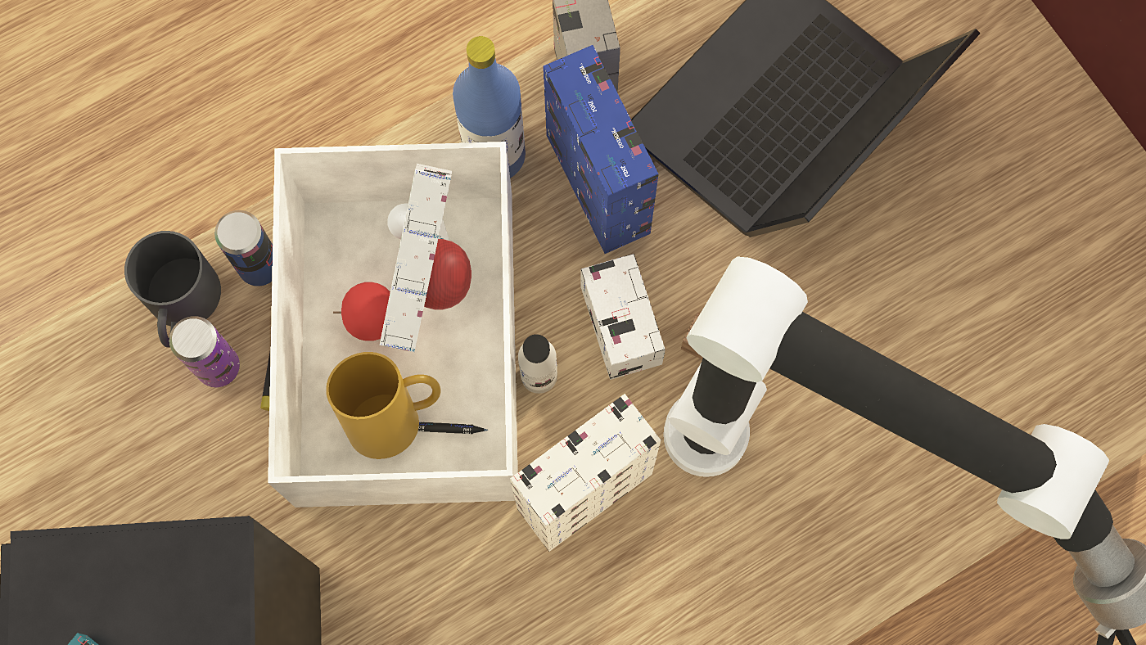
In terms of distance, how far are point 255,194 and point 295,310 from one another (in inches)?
31.43

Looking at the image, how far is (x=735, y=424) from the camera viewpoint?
1.685 metres

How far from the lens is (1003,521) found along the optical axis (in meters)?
1.856

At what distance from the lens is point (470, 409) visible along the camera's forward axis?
1.890 meters

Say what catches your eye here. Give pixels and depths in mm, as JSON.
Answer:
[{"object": "bottle", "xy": [489, 102], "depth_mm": 1763}, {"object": "can", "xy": [204, 351], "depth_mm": 1774}]

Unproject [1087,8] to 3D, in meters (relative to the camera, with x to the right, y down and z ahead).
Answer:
(0.618, -0.377, 1.922)

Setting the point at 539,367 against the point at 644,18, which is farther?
the point at 644,18

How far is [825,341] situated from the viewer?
1391 millimetres

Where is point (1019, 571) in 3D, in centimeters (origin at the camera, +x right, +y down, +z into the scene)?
(68.4, 38.2, 244.8)

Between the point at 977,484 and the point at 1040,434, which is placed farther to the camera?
the point at 977,484

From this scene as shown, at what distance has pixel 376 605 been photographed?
6.012 ft

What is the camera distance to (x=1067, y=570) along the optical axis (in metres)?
2.448

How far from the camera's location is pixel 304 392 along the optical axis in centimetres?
189.6

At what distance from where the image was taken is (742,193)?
1949mm

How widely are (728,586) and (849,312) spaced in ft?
1.185

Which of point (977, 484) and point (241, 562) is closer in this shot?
point (241, 562)

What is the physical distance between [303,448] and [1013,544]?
45.99 inches

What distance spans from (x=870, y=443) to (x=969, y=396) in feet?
0.435
